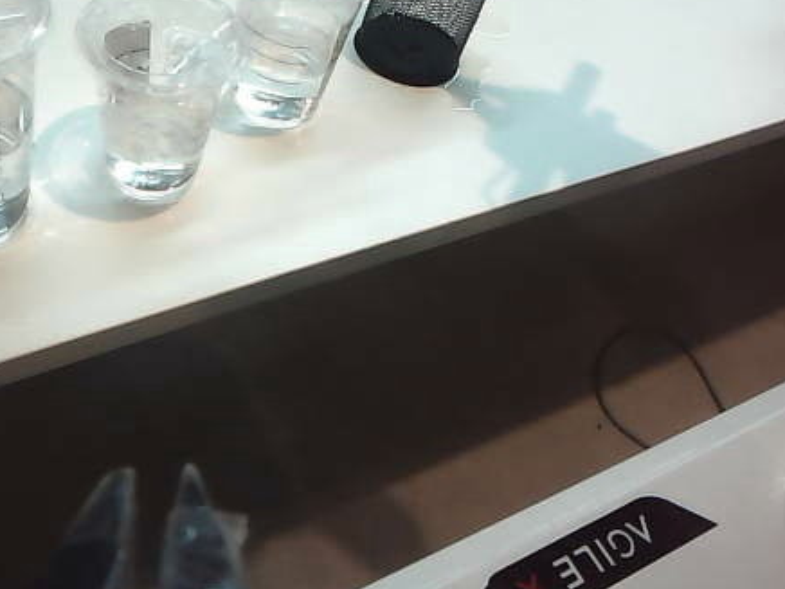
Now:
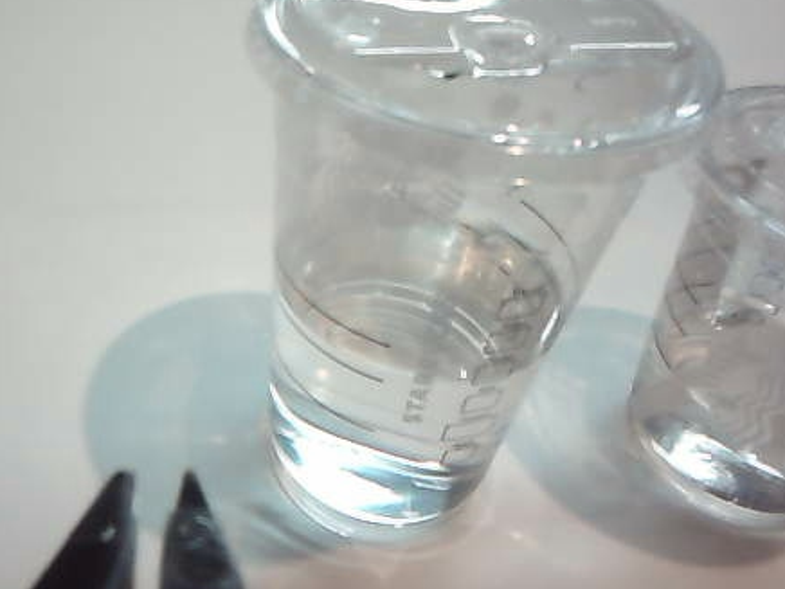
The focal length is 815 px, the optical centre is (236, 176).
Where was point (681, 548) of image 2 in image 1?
[126, 221]
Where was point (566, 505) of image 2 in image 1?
[73, 213]
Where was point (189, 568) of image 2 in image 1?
on the gripper
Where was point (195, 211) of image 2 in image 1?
out of view
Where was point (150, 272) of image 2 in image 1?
out of view
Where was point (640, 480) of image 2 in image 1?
[112, 194]
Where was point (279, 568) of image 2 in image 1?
out of view
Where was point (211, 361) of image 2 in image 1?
out of view
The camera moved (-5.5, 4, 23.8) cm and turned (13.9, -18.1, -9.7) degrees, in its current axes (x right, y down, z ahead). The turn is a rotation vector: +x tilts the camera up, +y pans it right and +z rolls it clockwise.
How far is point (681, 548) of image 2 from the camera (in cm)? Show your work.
Match in image 1: (126, 221)
Lens distortion: small
Corrected for the turn = (126, 221) rotated by (-13.9, 18.1, 9.7) degrees = (363, 430)
Disparity in x = 363 - 681 = -318 px
Pixels from centre = 363 - 236 = 127 px
Depth = (focal length * move right - pixels from centre * move ahead) / disparity = (815 * (-5.5) - 127 * 23.8) / (-318) = (-4482.5 - 3022.6) / (-318) = -7505.1 / (-318) = 23.6 cm
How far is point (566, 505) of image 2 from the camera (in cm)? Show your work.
Match in image 1: (73, 213)
Lens distortion: small
Corrected for the turn = (73, 213) rotated by (-13.9, 18.1, 9.7) degrees = (311, 409)
Disparity in x = 311 - 566 = -255 px
Pixels from centre = 311 - 236 = 75 px
Depth = (focal length * move right - pixels from centre * move ahead) / disparity = (815 * (-5.5) - 75 * 23.8) / (-255) = (-4482.5 - 1785) / (-255) = -6267.5 / (-255) = 24.6 cm
